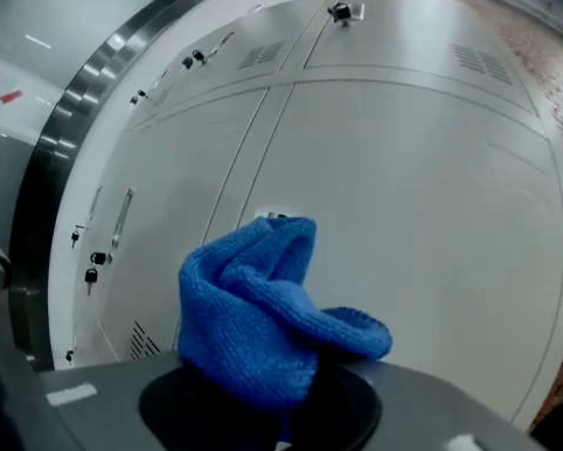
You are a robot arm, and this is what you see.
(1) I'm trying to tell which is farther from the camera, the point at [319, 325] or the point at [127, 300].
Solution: The point at [127, 300].
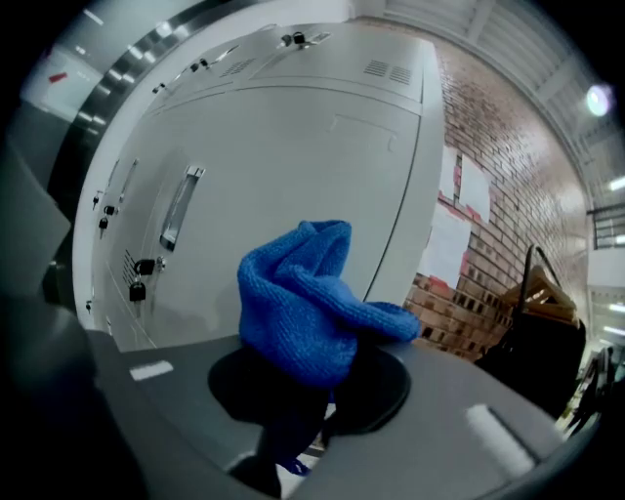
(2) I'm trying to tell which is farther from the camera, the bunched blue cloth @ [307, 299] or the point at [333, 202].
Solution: The point at [333, 202].
